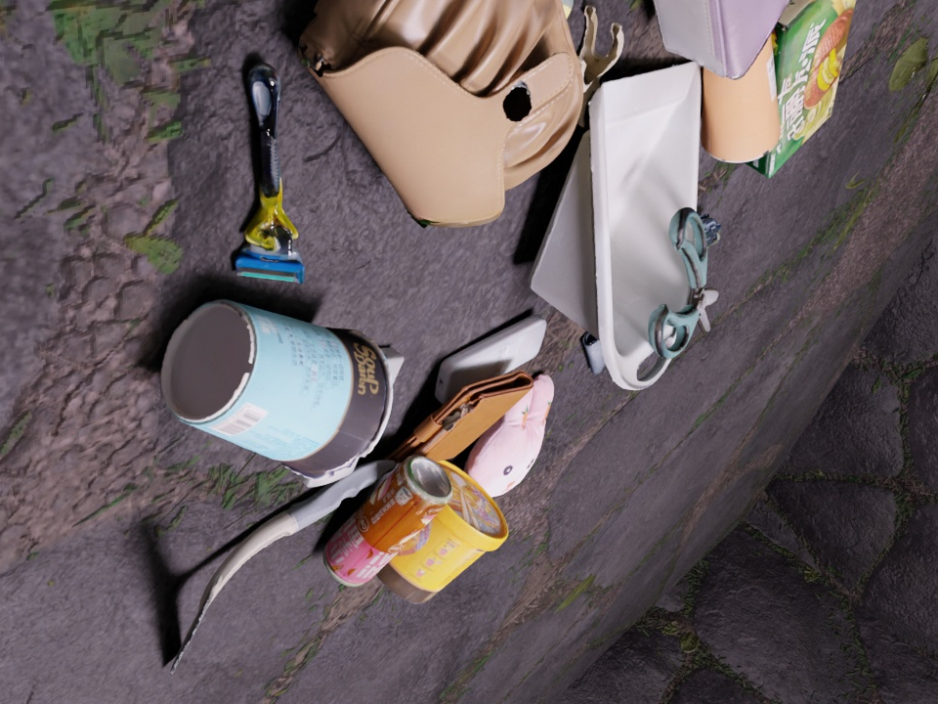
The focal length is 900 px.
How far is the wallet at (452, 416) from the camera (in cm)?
87.8
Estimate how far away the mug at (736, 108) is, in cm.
85.8
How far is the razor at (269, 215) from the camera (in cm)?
52.2
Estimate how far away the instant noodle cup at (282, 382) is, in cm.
58.4
